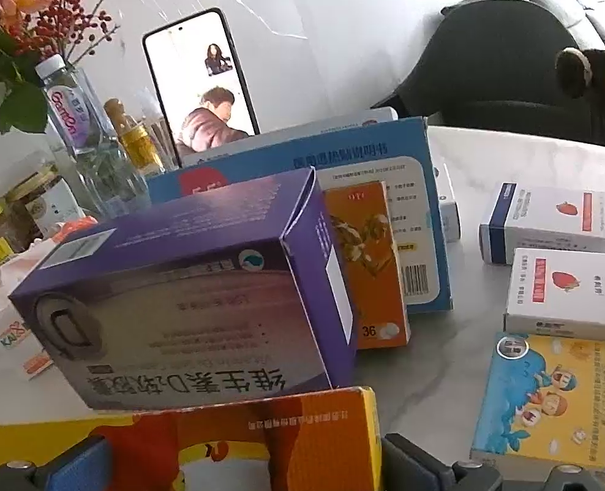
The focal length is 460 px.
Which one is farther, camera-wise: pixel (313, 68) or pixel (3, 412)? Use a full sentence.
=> Between pixel (313, 68) and pixel (3, 412), the one lying at greater depth is pixel (313, 68).
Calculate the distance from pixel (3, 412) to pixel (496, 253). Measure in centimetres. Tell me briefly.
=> The distance of pixel (3, 412) from pixel (496, 253) is about 38.7 centimeters.
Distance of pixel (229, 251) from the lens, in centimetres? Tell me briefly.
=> The distance between the lens and pixel (229, 251) is 15.0 centimeters.
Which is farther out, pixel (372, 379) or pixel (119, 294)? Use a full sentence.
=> Of the two, pixel (372, 379) and pixel (119, 294), the farther is pixel (372, 379).
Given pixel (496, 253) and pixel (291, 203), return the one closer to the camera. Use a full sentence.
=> In this photo, of pixel (496, 253) and pixel (291, 203), the one closer to the camera is pixel (291, 203).
